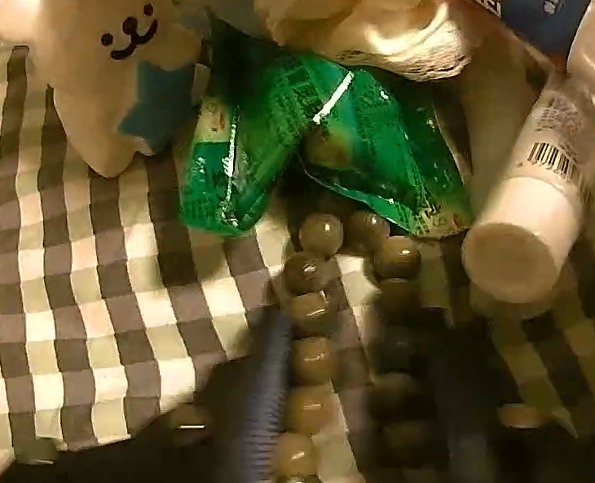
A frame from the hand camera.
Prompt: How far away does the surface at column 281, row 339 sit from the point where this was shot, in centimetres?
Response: 10

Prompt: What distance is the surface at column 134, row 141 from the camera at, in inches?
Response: 5

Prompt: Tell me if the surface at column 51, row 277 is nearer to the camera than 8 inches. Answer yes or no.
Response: Yes

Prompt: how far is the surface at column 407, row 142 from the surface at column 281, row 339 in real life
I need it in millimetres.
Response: 56

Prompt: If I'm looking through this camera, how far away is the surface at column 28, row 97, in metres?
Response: 0.15

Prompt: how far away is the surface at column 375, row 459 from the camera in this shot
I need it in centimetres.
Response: 9

